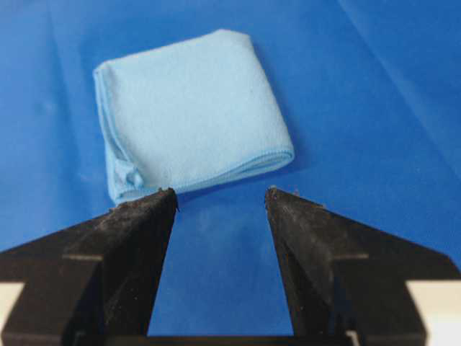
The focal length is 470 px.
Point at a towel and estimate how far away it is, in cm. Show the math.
Location: (191, 119)
Opposite edges: (104, 136), (272, 93)
Apparent span = sqrt((272 - 104)^2 + (136 - 93)^2) = 173 px
Actual span ≈ 14.2 cm
Distance = focal length * actual span / apparent span = 470 * 14.2 / 173 = 38.6 cm
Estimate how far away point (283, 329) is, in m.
0.29
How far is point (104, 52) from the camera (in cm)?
45.1
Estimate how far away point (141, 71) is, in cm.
42.7
